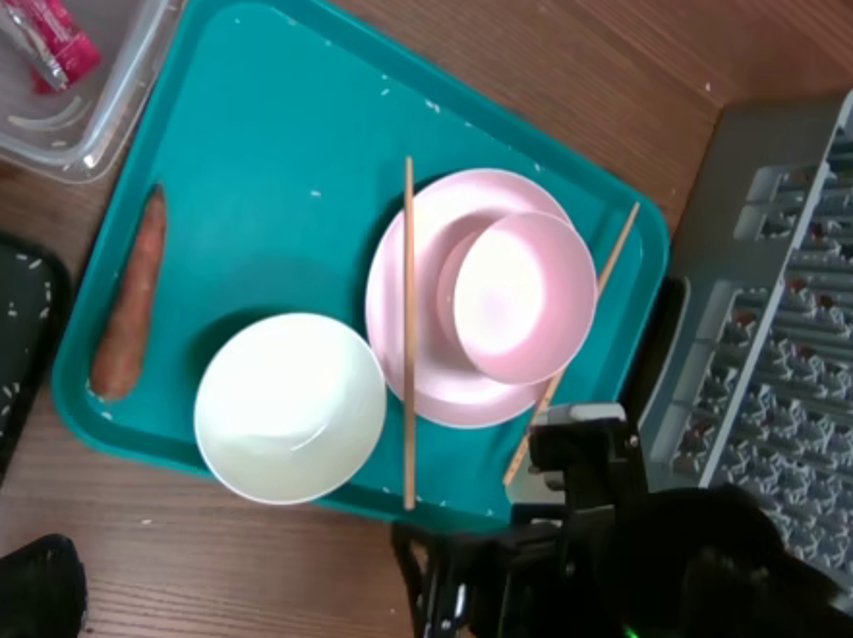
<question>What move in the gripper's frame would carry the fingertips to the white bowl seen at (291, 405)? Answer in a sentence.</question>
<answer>You'd move 61 mm to the left, 140 mm down and 279 mm forward.</answer>
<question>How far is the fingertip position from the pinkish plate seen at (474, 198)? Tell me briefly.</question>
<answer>roughly 380 mm</answer>
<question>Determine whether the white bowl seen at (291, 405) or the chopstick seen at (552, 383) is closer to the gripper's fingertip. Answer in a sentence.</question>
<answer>The white bowl is nearer.</answer>
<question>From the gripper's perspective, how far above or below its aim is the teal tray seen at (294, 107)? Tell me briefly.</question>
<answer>Estimate: 35 mm up.</answer>
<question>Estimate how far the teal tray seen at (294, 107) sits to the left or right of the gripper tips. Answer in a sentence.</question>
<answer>It's 57 mm to the left.</answer>
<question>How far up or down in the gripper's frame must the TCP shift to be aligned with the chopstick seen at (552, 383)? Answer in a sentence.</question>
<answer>The up/down offset of the chopstick seen at (552, 383) from the tool axis, in the gripper's frame, is 164 mm down.</answer>
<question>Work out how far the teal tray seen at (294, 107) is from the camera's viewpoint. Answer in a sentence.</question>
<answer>I'd estimate 395 mm.</answer>
